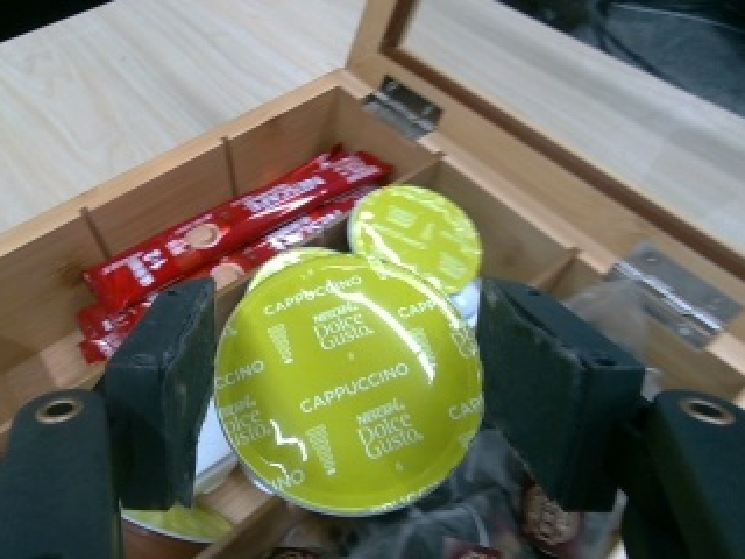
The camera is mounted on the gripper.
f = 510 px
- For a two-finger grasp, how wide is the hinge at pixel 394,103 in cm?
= 1.8
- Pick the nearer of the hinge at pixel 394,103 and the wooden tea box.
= wooden tea box
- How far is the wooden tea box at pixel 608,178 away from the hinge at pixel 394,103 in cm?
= 10.2
